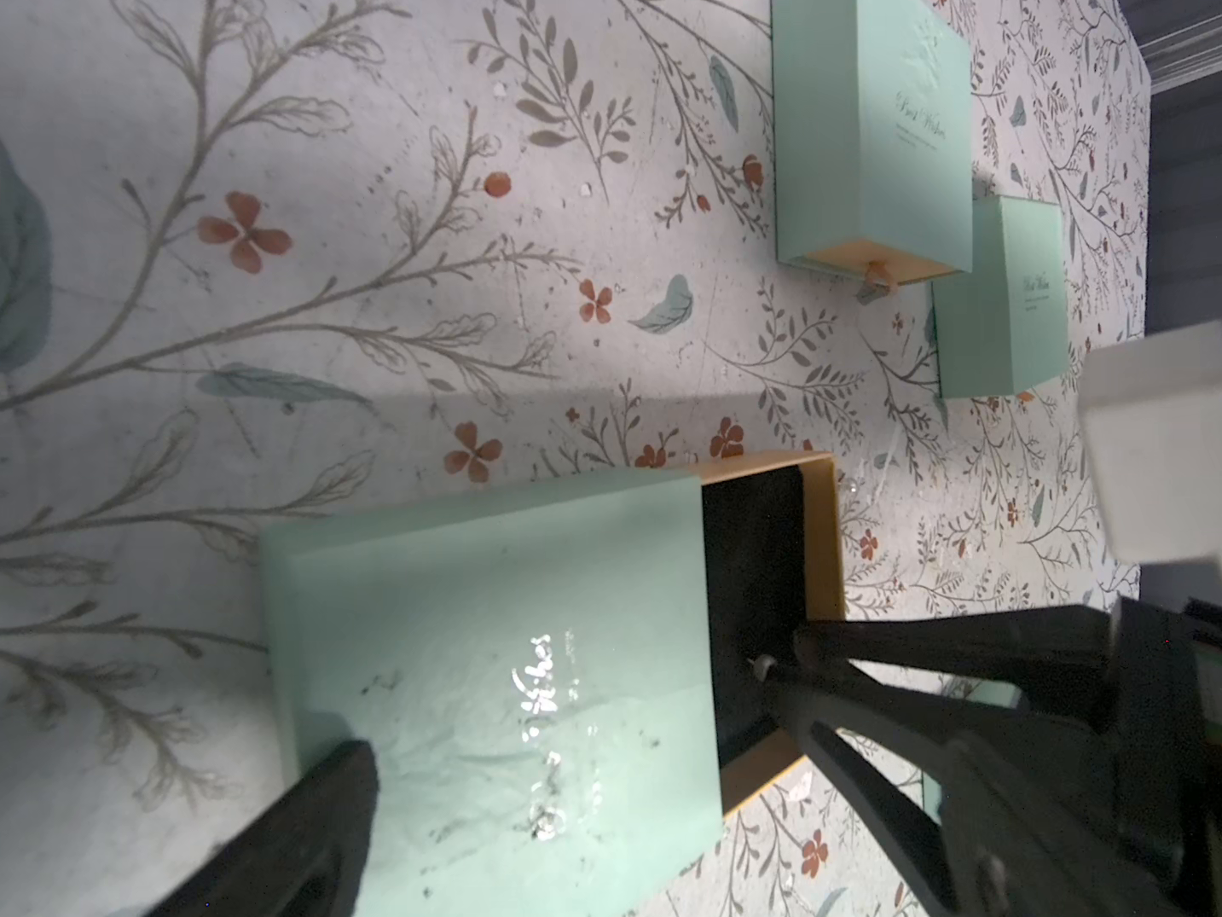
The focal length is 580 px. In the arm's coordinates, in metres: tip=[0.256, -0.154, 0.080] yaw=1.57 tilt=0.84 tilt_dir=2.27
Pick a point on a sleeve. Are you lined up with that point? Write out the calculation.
Sleeve: pixel (491, 675)
Spot straight below the gripper: (569, 716)
Offset right in the picture ≈ -0.016 m
Offset up in the picture ≈ 0.011 m
Picture right, in the arm's axes = (cos(yaw), sin(yaw)) = (cos(1.57), sin(1.57)) = (0.001, 1.000)
Picture up, in the arm's axes = (-sin(yaw), cos(yaw)) = (-1.000, 0.001)
Move = offset right * picture right + offset up * picture up = -0.016 * (0.001, 1.000) + 0.011 * (-1.000, 0.001) = (-0.011, -0.016) m
Goal = tip + move = (0.256, -0.154) + (-0.011, -0.016) = (0.245, -0.170) m
Length of the move = sqrt((-0.011)^2 + (-0.016)^2) = 0.019 m
Lined up (within 0.02 m)? 0.019 < 0.02, so yes
